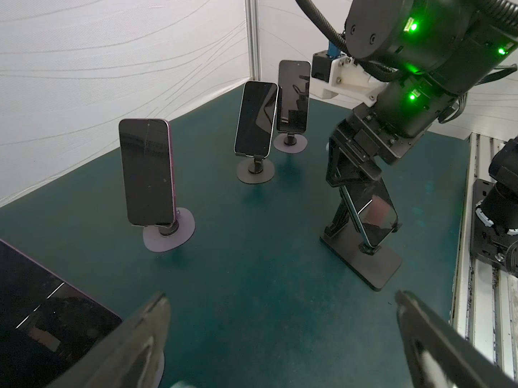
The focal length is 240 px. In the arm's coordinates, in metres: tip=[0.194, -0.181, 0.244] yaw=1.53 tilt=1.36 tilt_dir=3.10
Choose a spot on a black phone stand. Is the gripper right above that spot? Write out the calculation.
Black phone stand: at (363, 261)
Going straight down, the gripper lands: below the picture
Offset right in the picture ≈ 0.124 m
Offset up in the picture ≈ 0.161 m
Picture right, in the arm's axes = (cos(yaw), sin(yaw)) = (cos(1.53), sin(1.53)) = (0.041, 0.999)
Picture up, in the arm's axes = (-sin(yaw), cos(yaw)) = (-0.999, 0.041)
Move = offset right × picture right + offset up × picture up = 0.124 × (0.041, 0.999) + 0.161 × (-0.999, 0.041) = (-0.156, 0.130) m
Goal = tip + move = (0.194, -0.181) + (-0.156, 0.130) = (0.038, -0.051) m
Distance to move = √((-0.156)² + 0.130²) = 0.203 m
Lined up (within 0.02 m)? 0.203 ≥ 0.02, so no
